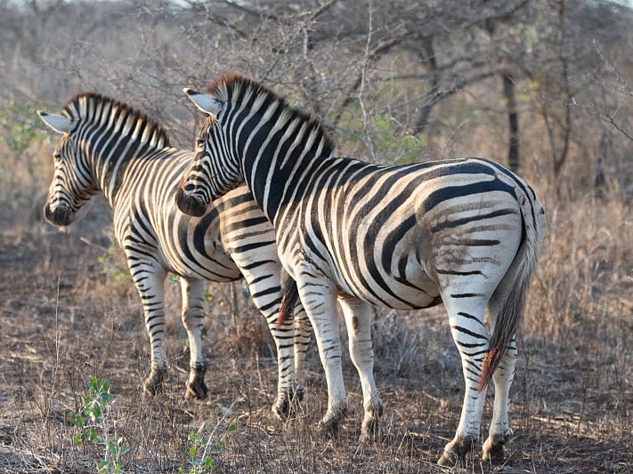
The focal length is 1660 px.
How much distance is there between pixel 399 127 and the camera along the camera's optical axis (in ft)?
48.9

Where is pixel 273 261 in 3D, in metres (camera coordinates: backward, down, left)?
(-10.91, 0.16, 0.28)

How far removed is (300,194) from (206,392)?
2.57 meters

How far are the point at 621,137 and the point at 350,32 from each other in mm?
3992

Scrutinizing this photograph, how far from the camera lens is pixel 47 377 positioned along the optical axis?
475 inches

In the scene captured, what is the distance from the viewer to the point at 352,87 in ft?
50.0

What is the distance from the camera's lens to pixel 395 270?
28.7 feet

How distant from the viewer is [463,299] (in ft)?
27.3

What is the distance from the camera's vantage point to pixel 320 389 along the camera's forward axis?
12.0 metres

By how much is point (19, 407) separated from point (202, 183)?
1.93 m

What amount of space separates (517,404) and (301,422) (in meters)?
2.65

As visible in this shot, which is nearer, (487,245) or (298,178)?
(487,245)

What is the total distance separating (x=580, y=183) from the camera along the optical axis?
24104 millimetres

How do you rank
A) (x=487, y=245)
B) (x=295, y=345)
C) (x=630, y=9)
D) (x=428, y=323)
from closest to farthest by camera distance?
1. (x=487, y=245)
2. (x=295, y=345)
3. (x=428, y=323)
4. (x=630, y=9)

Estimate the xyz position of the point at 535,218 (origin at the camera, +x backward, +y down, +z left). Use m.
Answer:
(-8.45, -0.10, -1.11)

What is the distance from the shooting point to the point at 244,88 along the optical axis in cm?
1070

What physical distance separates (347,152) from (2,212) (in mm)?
10898

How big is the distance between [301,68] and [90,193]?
2.15 m

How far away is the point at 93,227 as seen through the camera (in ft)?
77.3

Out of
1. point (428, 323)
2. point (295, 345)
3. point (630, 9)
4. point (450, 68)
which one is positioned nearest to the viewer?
point (295, 345)

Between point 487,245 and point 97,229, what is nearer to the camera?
point 487,245

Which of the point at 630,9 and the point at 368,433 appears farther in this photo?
the point at 630,9

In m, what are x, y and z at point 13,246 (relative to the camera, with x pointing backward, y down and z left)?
(-21.80, 0.13, 3.98)
